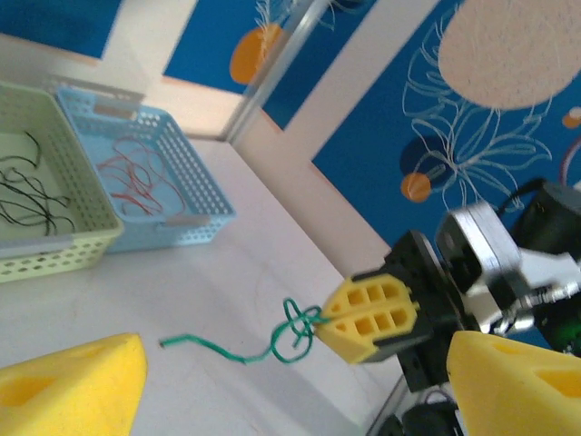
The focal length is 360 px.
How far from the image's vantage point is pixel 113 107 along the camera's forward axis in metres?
0.637

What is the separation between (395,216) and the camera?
0.781 m

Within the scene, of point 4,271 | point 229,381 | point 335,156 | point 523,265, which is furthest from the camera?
point 335,156

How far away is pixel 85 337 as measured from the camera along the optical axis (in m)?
0.404

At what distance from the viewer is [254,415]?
1.505 feet

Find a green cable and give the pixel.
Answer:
(295, 331)

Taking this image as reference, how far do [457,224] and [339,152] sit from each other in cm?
65.8

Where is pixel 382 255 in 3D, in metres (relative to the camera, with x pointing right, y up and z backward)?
(0.207, -0.086, -0.806)

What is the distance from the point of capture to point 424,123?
73.0 cm

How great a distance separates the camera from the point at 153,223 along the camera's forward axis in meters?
0.489

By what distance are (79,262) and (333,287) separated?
502 millimetres

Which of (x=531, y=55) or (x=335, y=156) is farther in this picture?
(x=335, y=156)

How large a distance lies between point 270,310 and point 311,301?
115 millimetres

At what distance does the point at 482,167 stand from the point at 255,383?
561 mm

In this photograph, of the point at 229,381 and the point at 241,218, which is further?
the point at 241,218

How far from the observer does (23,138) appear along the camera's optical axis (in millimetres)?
546

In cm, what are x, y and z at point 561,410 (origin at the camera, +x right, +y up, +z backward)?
(4.4, -3.1, -5.7)

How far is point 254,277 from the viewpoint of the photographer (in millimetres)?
649
